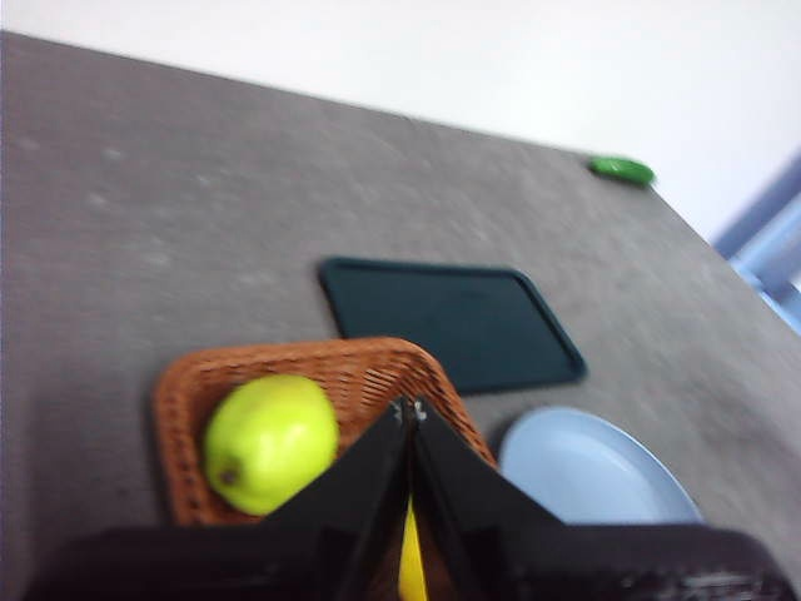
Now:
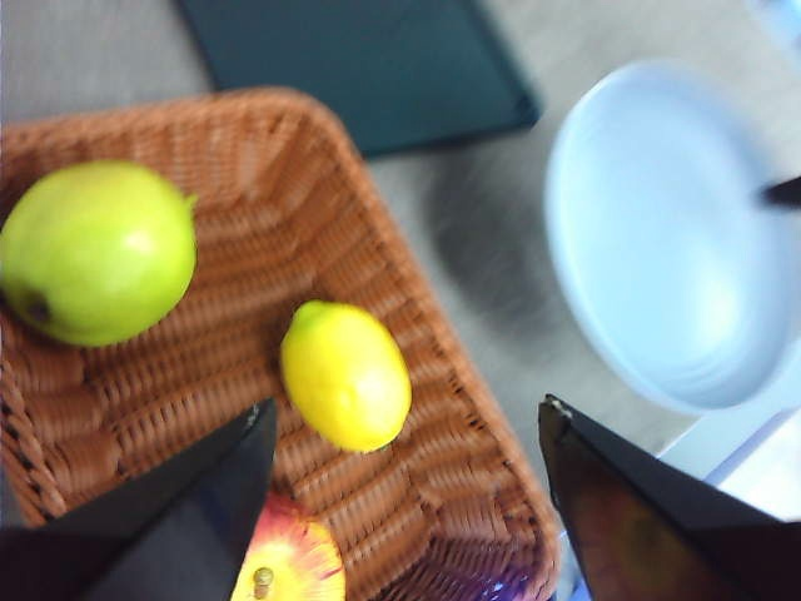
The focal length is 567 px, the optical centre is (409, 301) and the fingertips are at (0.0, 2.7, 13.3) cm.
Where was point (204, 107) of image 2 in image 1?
[341, 345]
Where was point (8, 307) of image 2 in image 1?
[205, 475]
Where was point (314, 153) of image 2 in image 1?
[420, 379]
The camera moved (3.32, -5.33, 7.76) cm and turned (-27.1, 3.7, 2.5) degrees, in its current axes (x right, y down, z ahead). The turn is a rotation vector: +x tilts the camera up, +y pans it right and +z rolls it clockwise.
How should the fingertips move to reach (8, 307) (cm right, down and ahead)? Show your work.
Same point in image 1: (205, 475)
Lens distortion: small
Corrected for the turn = (205, 475) rotated by (27.1, -3.7, -2.5) degrees = (172, 211)
Shift in x = 172 - 8 = 164 px
Pixels from centre = 172 - 409 = -237 px
Depth = (focal length * move right - pixels from centre * move ahead) / shift = (567 * 3.32 - (-237) * 7.76) / 164 = (1882.44 - (-1839.12)) / 164 = 3721.56 / 164 = 22.7 cm
Right of the camera = (x - centre x) * depth / focal length = (8 - 409) * 22.7 / 567 = -16.1 cm
Down from the camera = (y - centre y) * depth / focal length = (307 - 301) * 22.7 / 567 = 0.2 cm
Offset = (right, down, depth) - fingertips = (-16.1, 0.2, 22.7) - (0.0, 2.7, 13.3) = (-16.1, -2.5, 9.4) cm
Between the fingers? no
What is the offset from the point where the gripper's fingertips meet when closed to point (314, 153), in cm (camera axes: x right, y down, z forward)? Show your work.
Same point in image 1: (420, 379)
Lens distortion: small
Corrected for the turn = (420, 379) rotated by (27.1, -3.7, -2.5) degrees = (380, 103)
Shift in x = 380 - 314 = 66 px
Pixels from centre = 380 - 409 = -29 px
Depth = (focal length * move right - pixels from centre * move ahead) / shift = (567 * 3.32 - (-29) * 7.76) / 66 = (1882.44 - (-225.04)) / 66 = 2107.48 / 66 = 31.9 cm
Right of the camera = (x - centre x) * depth / focal length = (314 - 409) * 31.9 / 567 = -5.3 cm
Down from the camera = (y - centre y) * depth / focal length = (153 - 301) * 31.9 / 567 = -8.3 cm
Offset = (right, down, depth) - fingertips = (-5.3, -8.3, 31.9) - (0.0, 2.7, 13.3) = (-5.3, -11.0, 18.6) cm
Between the fingers? no
